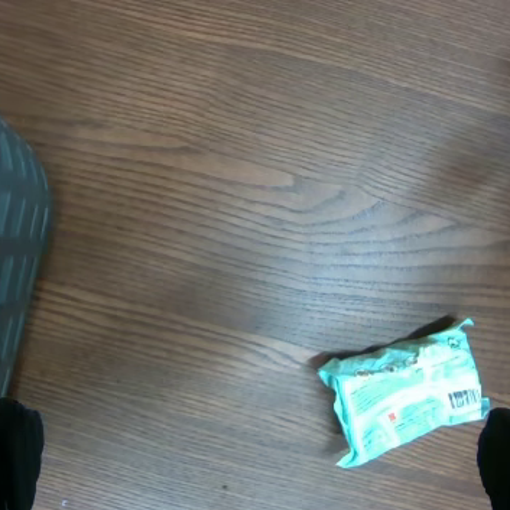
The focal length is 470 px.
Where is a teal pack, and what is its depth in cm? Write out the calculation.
Pixel: (408, 385)
Endpoints: (338, 414), (477, 373)
Span in pixels = sqrt((477 - 338)^2 + (414 - 373)^2) = 145 px
True span ≈ 10.7 cm
Distance = focal length * true span / span in pixels = 470 * 10.7 / 145 = 34.7 cm
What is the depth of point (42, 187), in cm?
29.8
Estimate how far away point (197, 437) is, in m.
0.350
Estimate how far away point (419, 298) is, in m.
0.359
